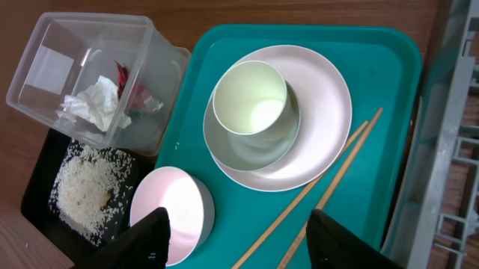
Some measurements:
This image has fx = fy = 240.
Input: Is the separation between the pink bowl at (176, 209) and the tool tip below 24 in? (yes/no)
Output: Yes.
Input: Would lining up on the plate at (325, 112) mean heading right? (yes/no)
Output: Yes.
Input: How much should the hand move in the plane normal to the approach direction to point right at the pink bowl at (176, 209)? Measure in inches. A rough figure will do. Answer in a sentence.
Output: In gripper coordinates, pointing the fingers straight at the pink bowl at (176, 209) calls for a shift of 3 in to the left and 7 in down.
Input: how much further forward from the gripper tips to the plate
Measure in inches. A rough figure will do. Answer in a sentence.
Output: The approach depth from the fingertips to the plate is about 8 in.
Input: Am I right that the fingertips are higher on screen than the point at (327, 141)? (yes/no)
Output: No.
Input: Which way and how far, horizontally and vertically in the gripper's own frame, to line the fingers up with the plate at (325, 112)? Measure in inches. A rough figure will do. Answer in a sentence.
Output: To line the gripper up with the plate at (325, 112) in its own frame, it should move 4 in to the right and 1 in down.
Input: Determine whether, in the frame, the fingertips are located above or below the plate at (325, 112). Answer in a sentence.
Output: In the frame, the fingertips are below the plate at (325, 112).
